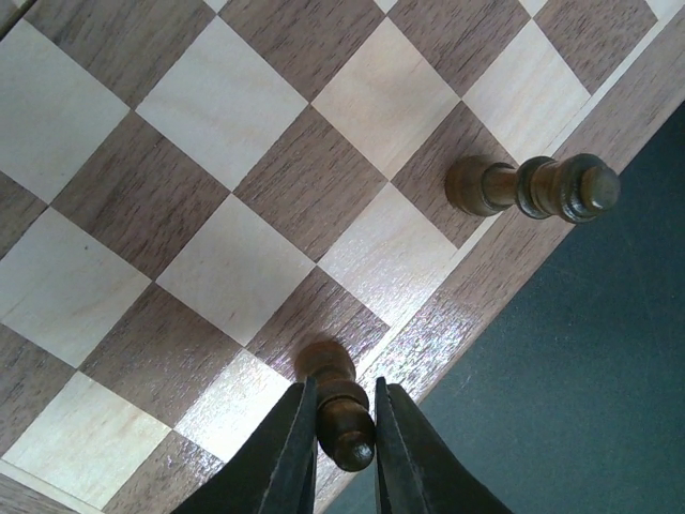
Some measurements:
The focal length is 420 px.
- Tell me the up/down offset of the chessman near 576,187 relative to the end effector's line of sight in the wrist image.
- 5.0 cm up
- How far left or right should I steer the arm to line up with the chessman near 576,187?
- 4.3 cm to the right
